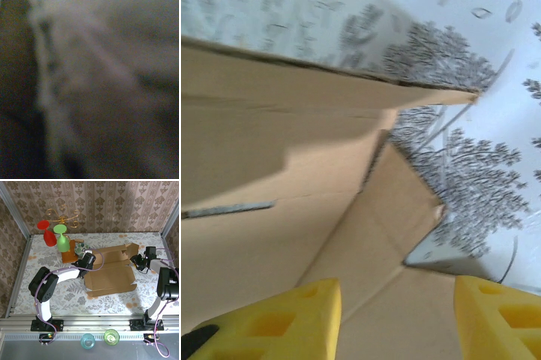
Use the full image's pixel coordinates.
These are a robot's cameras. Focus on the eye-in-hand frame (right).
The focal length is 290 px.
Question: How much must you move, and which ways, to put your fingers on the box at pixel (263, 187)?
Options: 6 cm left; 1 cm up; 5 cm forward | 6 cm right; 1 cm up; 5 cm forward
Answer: 6 cm left; 1 cm up; 5 cm forward

